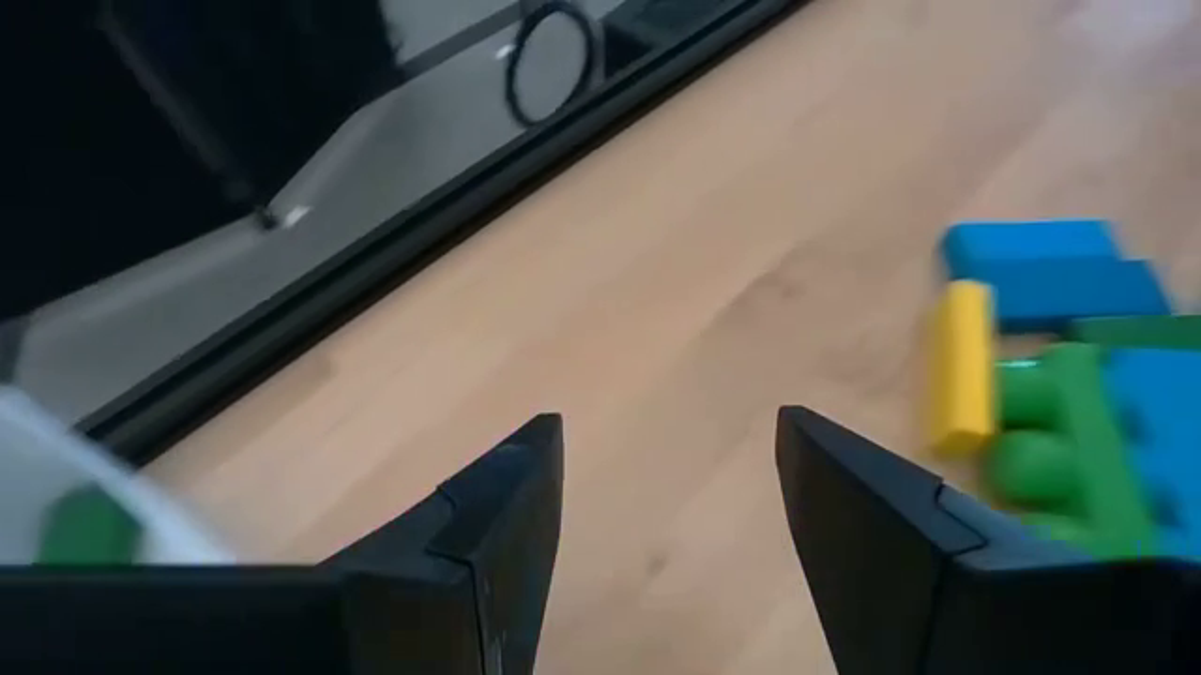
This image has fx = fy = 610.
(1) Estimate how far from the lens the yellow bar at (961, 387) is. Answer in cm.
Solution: I'd say 24.1 centimeters.
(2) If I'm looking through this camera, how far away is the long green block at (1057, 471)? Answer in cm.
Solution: The long green block at (1057, 471) sits about 22.1 centimeters away.
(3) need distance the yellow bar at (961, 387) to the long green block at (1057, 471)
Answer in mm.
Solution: Just about 43 millimeters.
